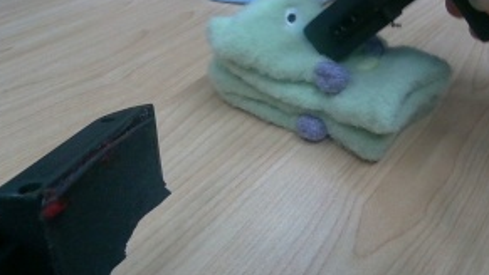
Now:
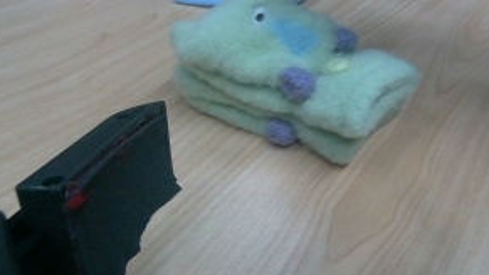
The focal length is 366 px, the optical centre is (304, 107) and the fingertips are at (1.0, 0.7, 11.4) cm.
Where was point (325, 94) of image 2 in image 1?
[355, 91]
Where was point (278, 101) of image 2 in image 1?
[308, 98]
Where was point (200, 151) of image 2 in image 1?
[232, 145]
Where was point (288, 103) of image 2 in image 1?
[318, 99]
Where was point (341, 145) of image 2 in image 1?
[372, 141]
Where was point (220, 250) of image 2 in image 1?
[250, 241]
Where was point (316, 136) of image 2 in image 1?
[346, 132]
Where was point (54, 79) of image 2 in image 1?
[99, 74]
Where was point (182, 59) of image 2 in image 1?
[218, 54]
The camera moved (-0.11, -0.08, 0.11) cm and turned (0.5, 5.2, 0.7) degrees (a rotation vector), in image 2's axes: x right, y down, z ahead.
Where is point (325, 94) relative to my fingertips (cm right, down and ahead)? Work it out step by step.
Match in image 1: (355, 91)
Lens distortion: small
Without the rotation = (355, 91) rotated by (-0.5, -5.2, -0.7) degrees = (321, 94)
Shift in x = 321 - 325 = -4 px, too small to triangulate
Depth by eye ~ 16.4 cm
Right of the camera = (x - centre x) * depth / focal length = (325 - 304) * 16.4 / 366 = 0.9 cm
Down from the camera = (y - centre y) * depth / focal length = (94 - 107) * 16.4 / 366 = -0.6 cm
Offset = (right, down, depth) - fingertips = (0.9, -0.6, 16.4) - (1.0, 0.7, 11.4) = (-0.1, -1.3, 5.0) cm
Between the fingers? no
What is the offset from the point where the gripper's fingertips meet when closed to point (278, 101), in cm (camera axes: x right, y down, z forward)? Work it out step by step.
Match in image 1: (308, 98)
Lens distortion: small
Without the rotation = (308, 98) rotated by (-0.5, -5.2, -0.7) degrees = (275, 101)
Shift in x = 275 - 278 = -3 px, too small to triangulate
Depth by eye ~ 17.3 cm
Right of the camera = (x - centre x) * depth / focal length = (278 - 304) * 17.3 / 366 = -1.2 cm
Down from the camera = (y - centre y) * depth / focal length = (101 - 107) * 17.3 / 366 = -0.3 cm
Offset = (right, down, depth) - fingertips = (-1.2, -0.3, 17.3) - (1.0, 0.7, 11.4) = (-2.2, -1.0, 5.9) cm
Between the fingers? no
